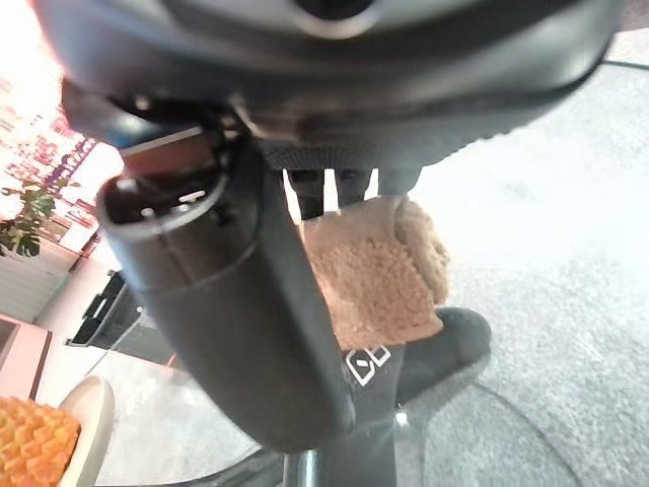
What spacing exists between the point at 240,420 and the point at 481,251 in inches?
22.37

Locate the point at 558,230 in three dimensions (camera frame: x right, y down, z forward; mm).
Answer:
(386, -35, 505)

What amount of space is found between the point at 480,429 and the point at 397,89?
1.644ft

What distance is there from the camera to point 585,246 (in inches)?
18.38

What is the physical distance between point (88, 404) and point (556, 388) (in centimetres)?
59.7

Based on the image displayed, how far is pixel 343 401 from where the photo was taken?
0.341 feet

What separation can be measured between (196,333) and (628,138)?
0.742m

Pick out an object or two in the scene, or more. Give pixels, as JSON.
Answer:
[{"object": "cloth", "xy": [377, 272]}]

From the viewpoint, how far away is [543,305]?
1.496ft

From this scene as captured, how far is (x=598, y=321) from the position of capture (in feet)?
1.340

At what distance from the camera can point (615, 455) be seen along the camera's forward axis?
0.335m

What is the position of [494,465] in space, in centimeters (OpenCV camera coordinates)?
(22.0, 27.3, 39.3)

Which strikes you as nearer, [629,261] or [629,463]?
[629,463]

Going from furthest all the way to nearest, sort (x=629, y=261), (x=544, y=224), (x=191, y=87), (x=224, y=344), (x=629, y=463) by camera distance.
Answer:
(x=544, y=224)
(x=629, y=261)
(x=629, y=463)
(x=224, y=344)
(x=191, y=87)

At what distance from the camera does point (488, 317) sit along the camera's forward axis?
0.490m

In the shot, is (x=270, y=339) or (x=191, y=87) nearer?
(x=191, y=87)

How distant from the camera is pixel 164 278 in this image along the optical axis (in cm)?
6.0

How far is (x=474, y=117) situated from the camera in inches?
2.19
